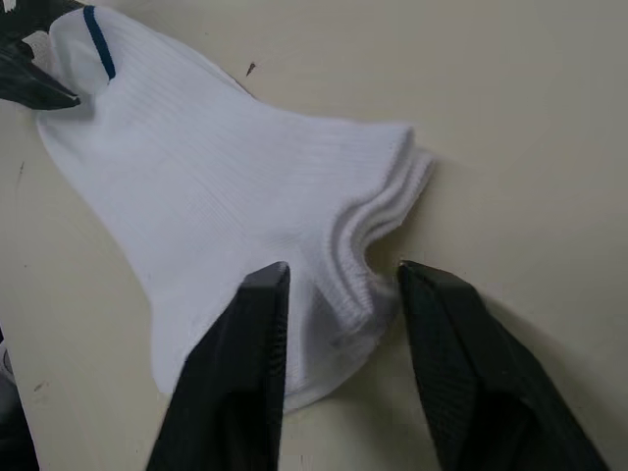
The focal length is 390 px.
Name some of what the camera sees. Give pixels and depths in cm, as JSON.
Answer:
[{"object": "layered cuffs", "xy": [378, 211], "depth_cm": 9.9}]

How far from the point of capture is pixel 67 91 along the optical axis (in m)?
0.201

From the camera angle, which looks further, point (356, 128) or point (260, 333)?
point (356, 128)

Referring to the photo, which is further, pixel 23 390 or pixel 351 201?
pixel 23 390

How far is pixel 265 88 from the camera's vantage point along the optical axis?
166mm

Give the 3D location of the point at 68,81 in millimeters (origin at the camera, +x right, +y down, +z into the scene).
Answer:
(-140, -85, 215)

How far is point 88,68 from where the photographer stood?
0.685ft

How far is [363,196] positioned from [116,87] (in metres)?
0.168

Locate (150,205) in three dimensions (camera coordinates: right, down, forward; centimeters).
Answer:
(-7.0, -1.1, 16.3)

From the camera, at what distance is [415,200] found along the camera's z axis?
4.38 inches

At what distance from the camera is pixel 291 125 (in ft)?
0.454

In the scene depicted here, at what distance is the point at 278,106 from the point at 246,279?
0.100 metres

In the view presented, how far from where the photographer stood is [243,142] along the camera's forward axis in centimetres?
15.0

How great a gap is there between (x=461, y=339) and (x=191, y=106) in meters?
0.152

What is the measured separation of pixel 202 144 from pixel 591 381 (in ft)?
0.493

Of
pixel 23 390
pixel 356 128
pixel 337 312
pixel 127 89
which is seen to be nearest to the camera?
pixel 337 312

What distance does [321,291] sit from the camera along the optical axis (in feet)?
0.313

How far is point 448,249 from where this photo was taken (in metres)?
0.103
